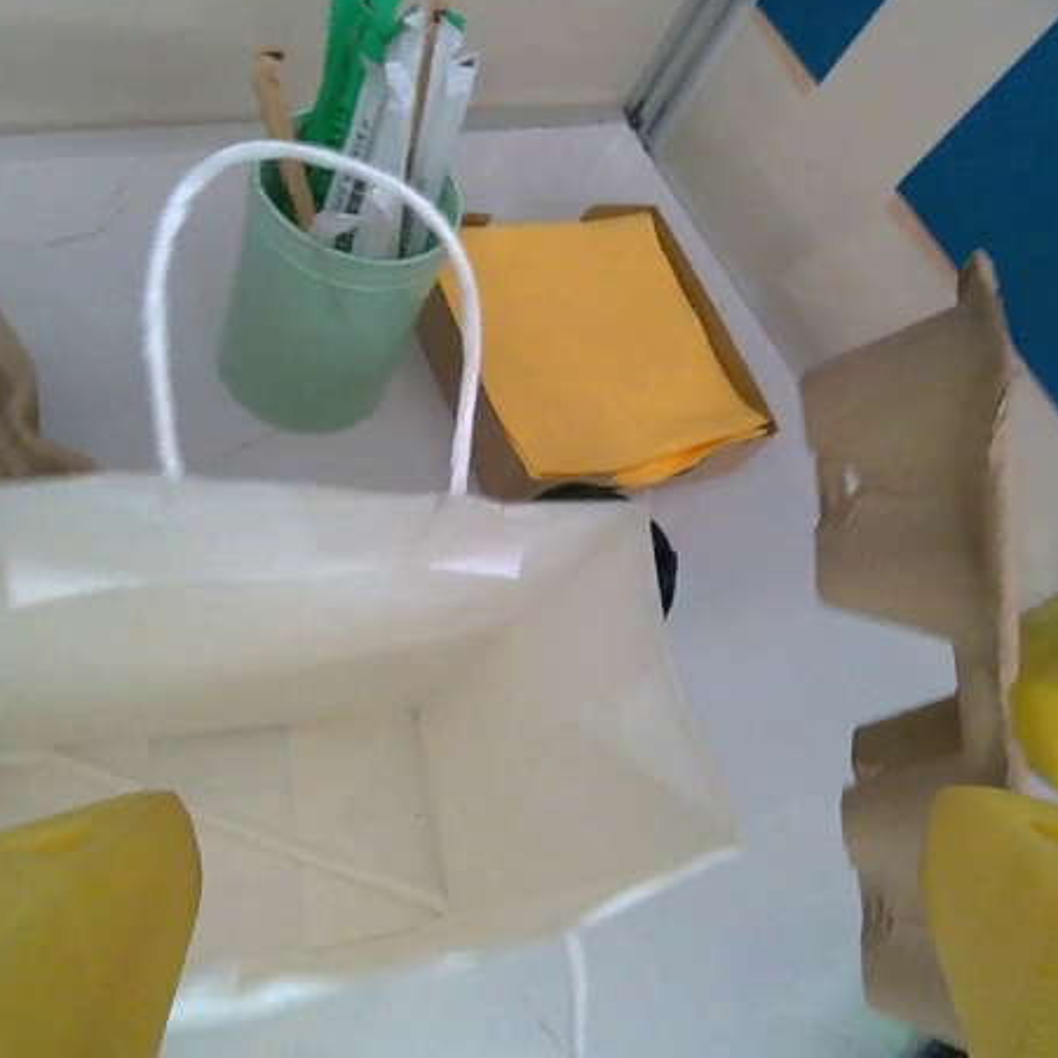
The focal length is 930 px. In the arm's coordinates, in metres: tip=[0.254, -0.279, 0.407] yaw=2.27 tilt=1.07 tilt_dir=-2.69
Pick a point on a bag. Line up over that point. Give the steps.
Bag: pixel (404, 700)
Spot straight below the gripper: (304, 962)
Offset right in the picture ≈ 0.075 m
Offset up in the picture ≈ 0.143 m
Picture right, in the arm's axes = (cos(yaw), sin(yaw)) = (cos(2.27), sin(2.27)) = (-0.644, 0.765)
Picture up, in the arm's axes = (-sin(yaw), cos(yaw)) = (-0.765, -0.644)
Move = offset right × picture right + offset up × picture up = 0.075 × (-0.644, 0.765) + 0.143 × (-0.765, -0.644) = (-0.158, -0.035) m
Goal = tip + move = (0.254, -0.279) + (-0.158, -0.035) = (0.096, -0.314) m
Distance to move = √((-0.158)² + (-0.035)²) = 0.162 m
Lined up already (within 0.02 m)? 0.162 ≥ 0.02, so no
